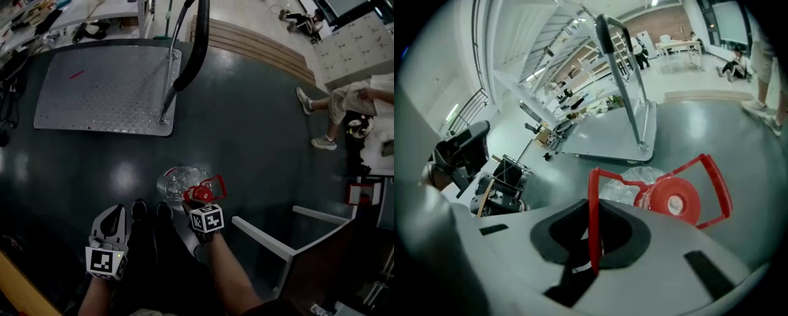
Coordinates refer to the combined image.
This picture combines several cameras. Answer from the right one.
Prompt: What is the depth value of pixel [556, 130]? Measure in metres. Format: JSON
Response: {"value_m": 2.113}

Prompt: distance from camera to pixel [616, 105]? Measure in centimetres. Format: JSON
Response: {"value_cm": 156.0}

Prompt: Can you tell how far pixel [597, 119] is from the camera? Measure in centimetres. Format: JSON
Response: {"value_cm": 114.7}

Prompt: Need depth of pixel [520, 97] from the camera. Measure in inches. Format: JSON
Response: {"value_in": 67.9}

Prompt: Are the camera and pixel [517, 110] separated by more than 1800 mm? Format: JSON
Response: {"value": true}

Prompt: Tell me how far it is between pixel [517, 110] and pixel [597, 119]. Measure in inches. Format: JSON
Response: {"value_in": 238.1}

